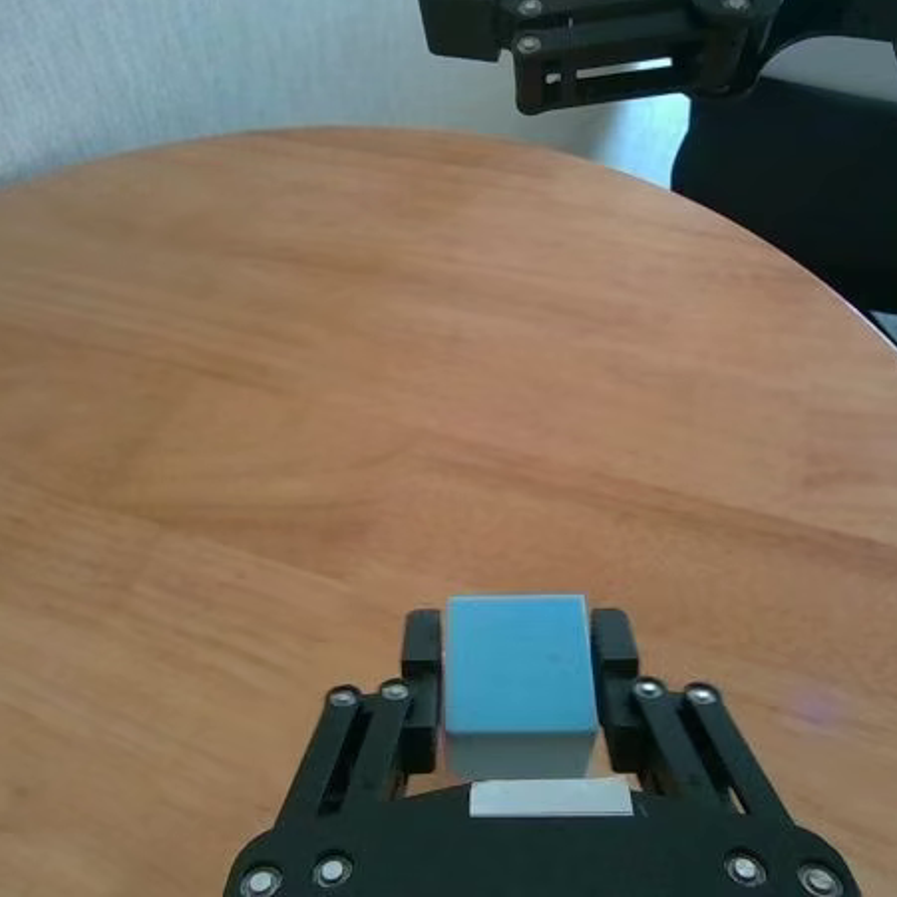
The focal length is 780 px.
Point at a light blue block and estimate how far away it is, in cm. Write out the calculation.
Pixel: (520, 703)
Opposite edges: (444, 687), (591, 687)
Span in pixels = 591 - 444 = 147 px
True span: about 2.9 cm
Distance = focal length * true span / span in pixels = 780 * 2.9 / 147 = 15.4 cm
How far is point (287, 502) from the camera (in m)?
0.300
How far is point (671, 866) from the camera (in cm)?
9.9
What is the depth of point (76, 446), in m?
0.322
